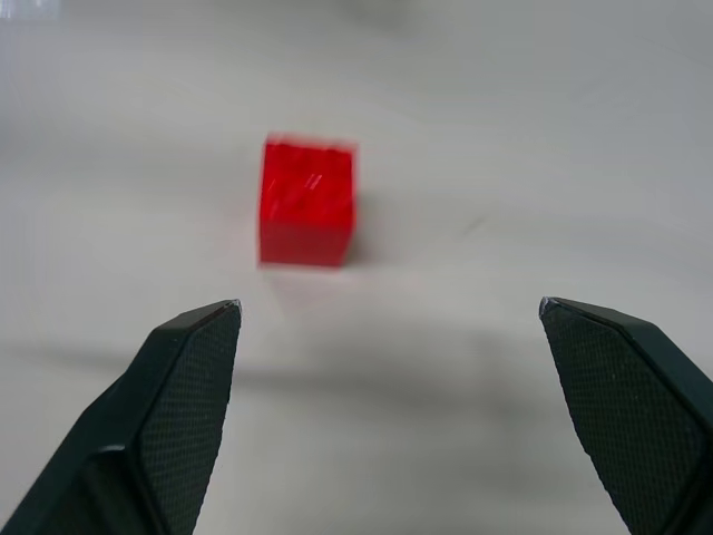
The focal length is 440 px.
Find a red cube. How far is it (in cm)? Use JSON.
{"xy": [309, 202], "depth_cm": 14.1}
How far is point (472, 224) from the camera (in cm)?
18.3
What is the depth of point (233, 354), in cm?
9.4
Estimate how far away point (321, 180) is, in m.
0.144
